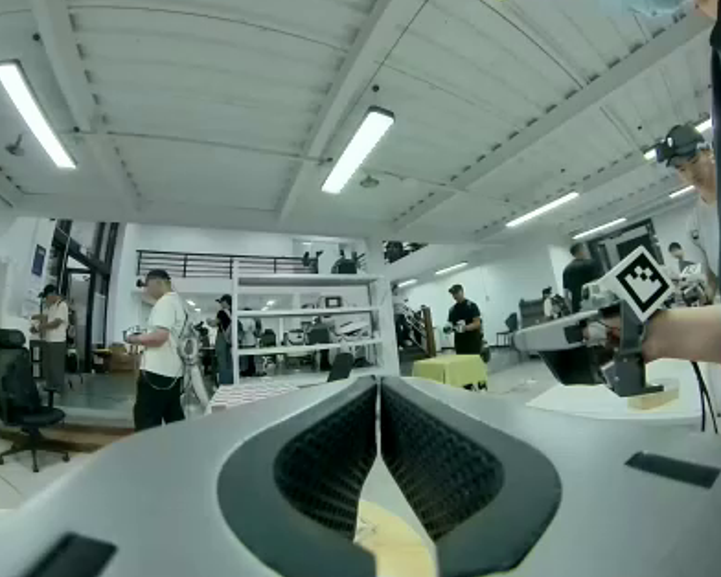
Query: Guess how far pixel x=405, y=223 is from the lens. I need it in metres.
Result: Roughly 4.444 m from the viewpoint.
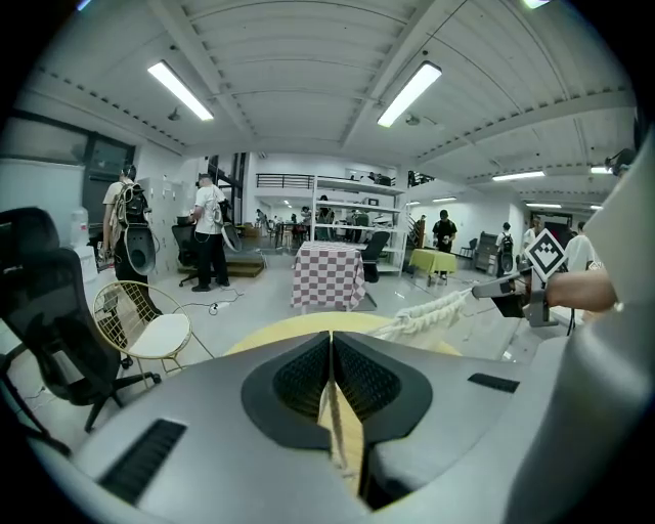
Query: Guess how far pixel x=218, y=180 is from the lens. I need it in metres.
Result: Roughly 5.220 m from the viewpoint.
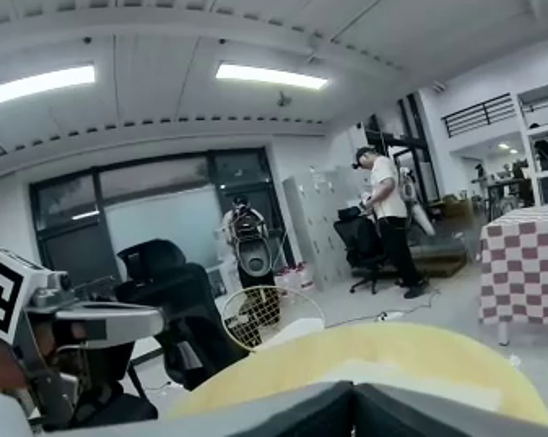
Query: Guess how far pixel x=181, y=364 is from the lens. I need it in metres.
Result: Roughly 1.229 m from the viewpoint.
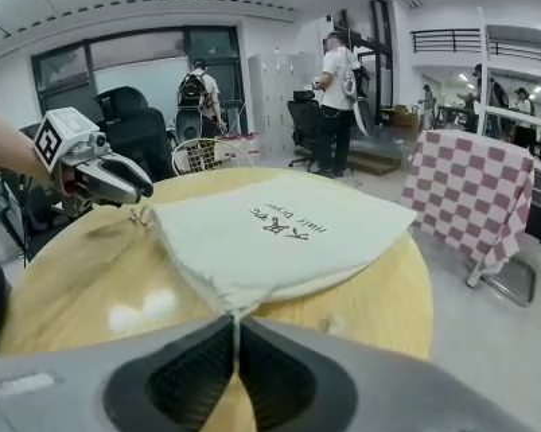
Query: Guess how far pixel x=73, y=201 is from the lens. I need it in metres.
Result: Roughly 0.228 m from the viewpoint.
